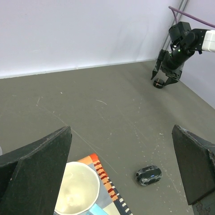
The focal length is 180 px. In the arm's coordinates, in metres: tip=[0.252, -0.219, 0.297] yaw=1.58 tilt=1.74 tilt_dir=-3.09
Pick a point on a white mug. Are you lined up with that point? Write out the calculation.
White mug: pixel (86, 179)
Going straight down, the gripper lands at: (95, 205)
Error right in the picture ~ -0.019 m
Error up in the picture ~ 0.043 m
Picture right, in the arm's axes = (cos(yaw), sin(yaw)) = (cos(1.58), sin(1.58)) = (-0.009, 1.000)
Picture up, in the arm's axes = (-sin(yaw), cos(yaw)) = (-1.000, -0.009)
Move = error right * picture right + error up * picture up = -0.019 * (-0.009, 1.000) + 0.043 * (-1.000, -0.009) = (-0.043, -0.019) m
New position = tip + move = (0.252, -0.219) + (-0.043, -0.019) = (0.209, -0.238) m
Length of the move = sqrt((-0.043)**2 + (-0.019)**2) = 0.047 m
Lined up (within 0.02 m)? 0.047 >= 0.02, so no
